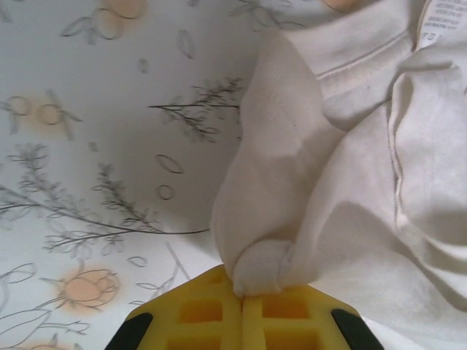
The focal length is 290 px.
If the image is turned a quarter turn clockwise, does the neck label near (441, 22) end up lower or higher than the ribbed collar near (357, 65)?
lower
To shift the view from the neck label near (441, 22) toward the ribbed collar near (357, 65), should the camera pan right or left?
left
